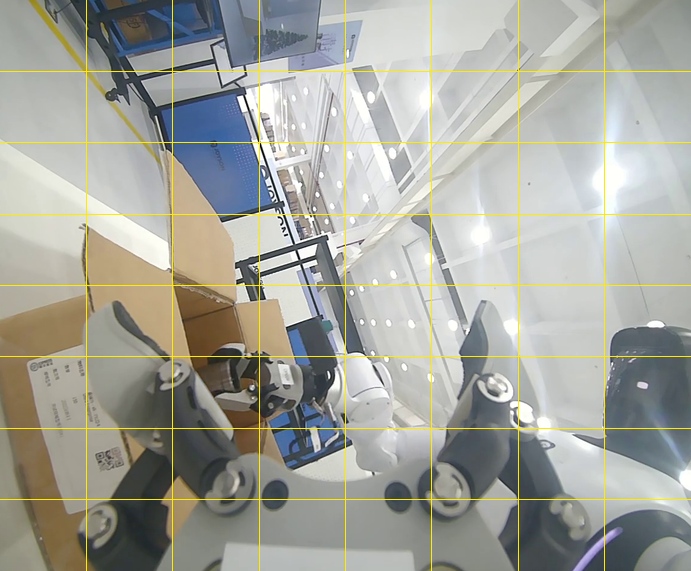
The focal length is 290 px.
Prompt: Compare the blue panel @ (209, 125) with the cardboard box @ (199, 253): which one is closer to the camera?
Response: cardboard box

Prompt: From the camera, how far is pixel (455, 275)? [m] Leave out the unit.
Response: 6.13

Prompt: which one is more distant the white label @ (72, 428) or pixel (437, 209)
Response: pixel (437, 209)

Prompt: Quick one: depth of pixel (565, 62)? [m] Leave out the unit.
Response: 3.78

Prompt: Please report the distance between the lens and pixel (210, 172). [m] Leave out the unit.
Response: 3.17

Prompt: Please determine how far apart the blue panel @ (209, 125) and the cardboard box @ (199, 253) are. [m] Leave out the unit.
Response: 3.64

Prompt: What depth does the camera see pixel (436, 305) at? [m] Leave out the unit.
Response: 6.56

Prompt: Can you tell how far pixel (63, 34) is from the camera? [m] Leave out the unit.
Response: 1.62

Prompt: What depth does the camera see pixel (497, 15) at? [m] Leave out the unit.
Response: 3.39

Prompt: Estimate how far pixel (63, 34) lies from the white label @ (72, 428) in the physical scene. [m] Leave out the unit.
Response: 2.78

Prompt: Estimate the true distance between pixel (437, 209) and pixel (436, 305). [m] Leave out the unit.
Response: 2.09

